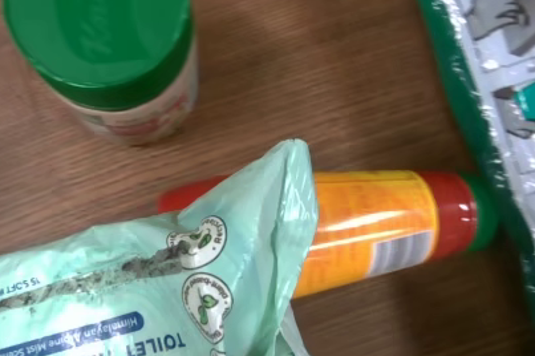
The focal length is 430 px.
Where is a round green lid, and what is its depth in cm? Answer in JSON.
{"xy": [105, 44], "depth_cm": 14.9}
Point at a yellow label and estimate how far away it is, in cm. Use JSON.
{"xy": [376, 233], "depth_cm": 18.2}
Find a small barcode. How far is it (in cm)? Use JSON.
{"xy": [400, 254], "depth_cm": 18.8}
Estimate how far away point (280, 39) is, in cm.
23.7
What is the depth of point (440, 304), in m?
0.23
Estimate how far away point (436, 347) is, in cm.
23.3
